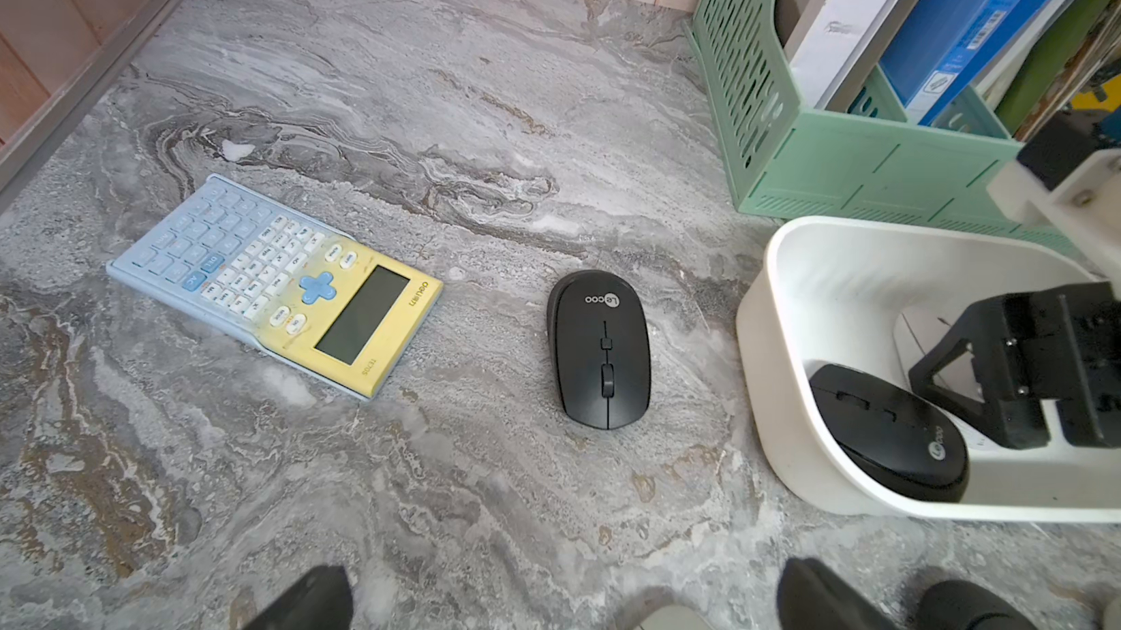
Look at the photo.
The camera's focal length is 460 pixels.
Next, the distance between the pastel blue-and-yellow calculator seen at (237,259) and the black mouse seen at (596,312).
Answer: Estimated: 20.5 centimeters.
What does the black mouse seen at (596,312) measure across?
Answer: About 5.6 centimeters across.
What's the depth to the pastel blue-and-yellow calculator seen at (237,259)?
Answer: It's about 25.9 centimeters away.
